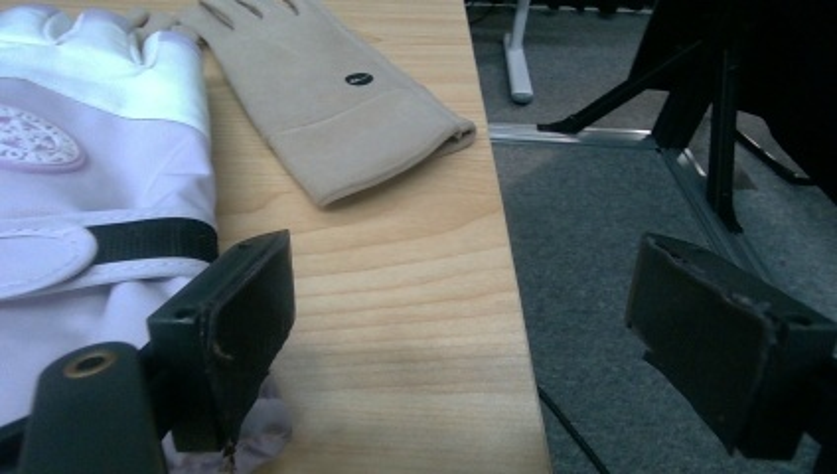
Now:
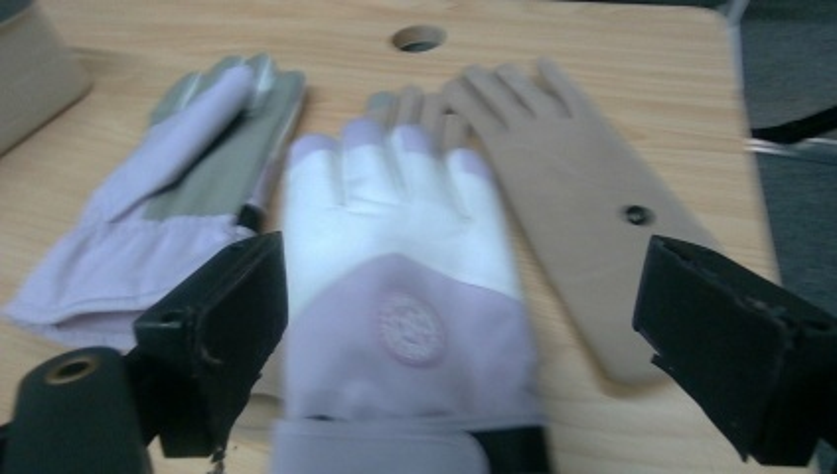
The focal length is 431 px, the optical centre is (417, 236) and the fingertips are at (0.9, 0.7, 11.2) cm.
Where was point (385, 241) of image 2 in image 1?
[10, 69]
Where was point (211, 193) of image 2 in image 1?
out of view
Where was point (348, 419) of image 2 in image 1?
out of view
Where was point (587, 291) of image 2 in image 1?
[300, 140]
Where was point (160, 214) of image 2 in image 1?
out of view
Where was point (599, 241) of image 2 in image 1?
[317, 102]
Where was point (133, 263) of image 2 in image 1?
out of view
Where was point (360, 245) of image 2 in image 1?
out of view
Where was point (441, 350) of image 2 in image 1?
[67, 163]
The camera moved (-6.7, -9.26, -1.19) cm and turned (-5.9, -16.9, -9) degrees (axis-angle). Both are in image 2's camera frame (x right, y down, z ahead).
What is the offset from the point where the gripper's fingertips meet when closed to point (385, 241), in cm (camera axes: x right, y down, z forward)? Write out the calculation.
Match in image 1: (10, 69)
Lens distortion: small
Without the rotation = (10, 69) rotated by (5.9, 16.9, 9) degrees = (217, 8)
Disparity in y = 8 - 241 = -233 px
Pixels from centre = 8 - 236 = -228 px
Depth = (focal length · move down - pixels from centre · move ahead) / disparity = (431 · (-9.26) - (-228) · (-1.19)) / (-233) = (-3991.06 - 271.32) / (-233) = -4262.38 / (-233) = 18.3 cm
Right of the camera = (x - centre x) · depth / focal length = (385 - 417) · 18.3 / 431 = -1.4 cm
Down from the camera = (y - centre y) · depth / focal length = (241 - 236) · 18.3 / 431 = 0.2 cm
From the fingertips = (right, down, depth) - fingertips = (-1.4, 0.2, 18.3) - (0.9, 0.7, 11.2) = (-2.3, -0.5, 7.1) cm
Would the fingertips close on that exact spot? no
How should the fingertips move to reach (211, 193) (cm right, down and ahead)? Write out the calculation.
Match in image 1: out of view, so can't triangulate
Depth by eye ≈ 24.7 cm
Right of the camera = (x - centre x) · depth / focal length = (211 - 417) · 24.7 / 431 = -11.8 cm
Down from the camera = (y - centre y) · depth / focal length = (193 - 236) · 24.7 / 431 = -2.5 cm
From the fingertips = (right, down, depth) - fingertips = (-11.8, -2.5, 24.7) - (0.9, 0.7, 11.2) = (-12.7, -3.2, 13.5) cm
Would the fingertips close on that exact spot? no
